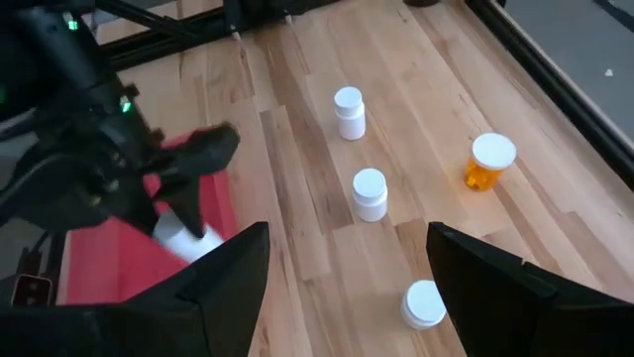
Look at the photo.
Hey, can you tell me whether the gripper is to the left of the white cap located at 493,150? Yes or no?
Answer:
Yes.
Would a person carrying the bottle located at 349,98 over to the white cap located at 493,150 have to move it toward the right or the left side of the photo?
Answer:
Right.
